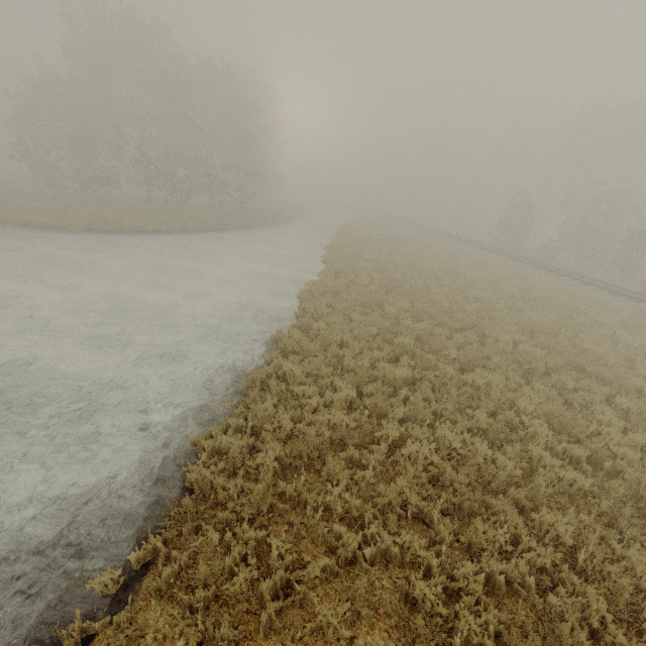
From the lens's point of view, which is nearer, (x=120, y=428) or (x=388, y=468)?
(x=388, y=468)

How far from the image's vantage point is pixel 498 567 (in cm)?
425

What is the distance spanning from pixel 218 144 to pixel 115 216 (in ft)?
48.7

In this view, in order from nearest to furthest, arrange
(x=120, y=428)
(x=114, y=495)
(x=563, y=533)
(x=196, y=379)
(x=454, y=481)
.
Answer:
(x=563, y=533), (x=114, y=495), (x=454, y=481), (x=120, y=428), (x=196, y=379)

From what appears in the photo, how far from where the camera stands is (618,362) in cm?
1094

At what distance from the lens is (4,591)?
3.92 metres

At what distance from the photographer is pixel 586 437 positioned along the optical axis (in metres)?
7.66

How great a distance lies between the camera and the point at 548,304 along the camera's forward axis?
1581cm

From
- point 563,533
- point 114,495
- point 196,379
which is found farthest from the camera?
point 196,379

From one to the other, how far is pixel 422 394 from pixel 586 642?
474 cm

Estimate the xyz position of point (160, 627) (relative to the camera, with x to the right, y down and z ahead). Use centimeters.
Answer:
(-184, 346, 367)

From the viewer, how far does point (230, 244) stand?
23.7 meters

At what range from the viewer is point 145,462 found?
5.79m

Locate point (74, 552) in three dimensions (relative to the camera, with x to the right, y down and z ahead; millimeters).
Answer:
(-3364, 3105, 4367)

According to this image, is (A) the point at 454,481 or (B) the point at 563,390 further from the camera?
(B) the point at 563,390

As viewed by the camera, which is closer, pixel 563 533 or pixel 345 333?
pixel 563 533

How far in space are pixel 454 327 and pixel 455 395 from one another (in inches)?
204

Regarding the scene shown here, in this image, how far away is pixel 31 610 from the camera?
3773mm

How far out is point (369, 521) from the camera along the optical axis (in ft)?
16.2

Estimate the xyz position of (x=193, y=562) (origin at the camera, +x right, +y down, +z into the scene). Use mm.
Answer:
(-1732, 3201, 4312)

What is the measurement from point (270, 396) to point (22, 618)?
14.6 feet
